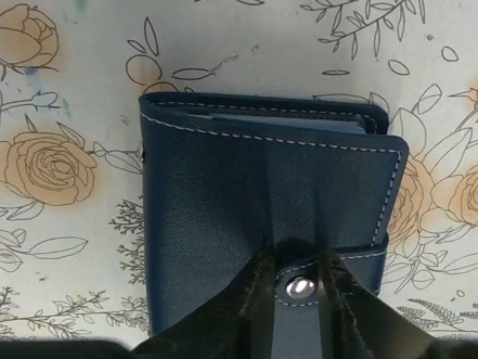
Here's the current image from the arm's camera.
The card holder at pixel (273, 170) sits 13cm from the camera.
